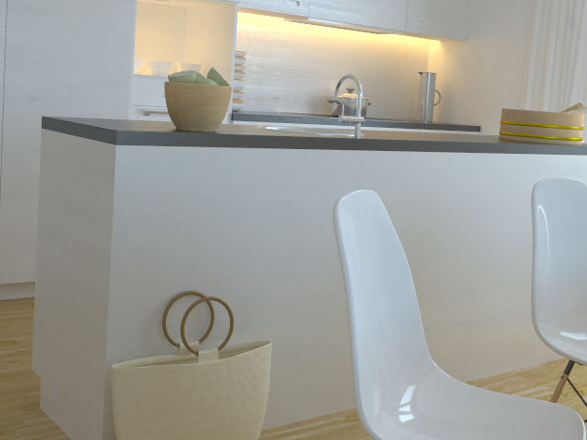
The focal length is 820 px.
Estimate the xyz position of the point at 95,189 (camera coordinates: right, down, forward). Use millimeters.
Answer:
(-560, -89, 2387)

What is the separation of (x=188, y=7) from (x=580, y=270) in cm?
324

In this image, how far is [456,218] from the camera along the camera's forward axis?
3.07 meters

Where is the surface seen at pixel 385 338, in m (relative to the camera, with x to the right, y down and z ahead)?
(0.19, 0.24, 1.70)

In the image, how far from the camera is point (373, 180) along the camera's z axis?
2799 millimetres

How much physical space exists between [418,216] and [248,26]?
262cm

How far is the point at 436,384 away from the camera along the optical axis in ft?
5.86

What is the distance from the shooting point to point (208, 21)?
15.3 ft

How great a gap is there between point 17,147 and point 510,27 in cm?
327

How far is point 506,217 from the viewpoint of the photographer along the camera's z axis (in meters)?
3.24

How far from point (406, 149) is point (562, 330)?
913mm

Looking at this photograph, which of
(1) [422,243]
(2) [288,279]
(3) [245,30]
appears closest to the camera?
(2) [288,279]

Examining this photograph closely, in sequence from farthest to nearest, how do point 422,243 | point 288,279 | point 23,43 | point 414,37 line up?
point 414,37 → point 23,43 → point 422,243 → point 288,279

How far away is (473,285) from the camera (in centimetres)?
318

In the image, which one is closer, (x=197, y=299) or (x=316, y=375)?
(x=197, y=299)

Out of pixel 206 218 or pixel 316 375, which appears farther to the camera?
pixel 316 375

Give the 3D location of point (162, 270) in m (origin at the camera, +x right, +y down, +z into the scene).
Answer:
(-0.37, 0.14, 2.40)

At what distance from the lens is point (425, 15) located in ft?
17.9

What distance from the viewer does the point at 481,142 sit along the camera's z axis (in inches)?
123

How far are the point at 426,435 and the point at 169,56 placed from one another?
3.70 m

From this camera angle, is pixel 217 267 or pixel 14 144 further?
pixel 14 144

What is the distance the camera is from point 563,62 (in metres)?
4.96

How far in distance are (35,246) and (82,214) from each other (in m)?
1.68
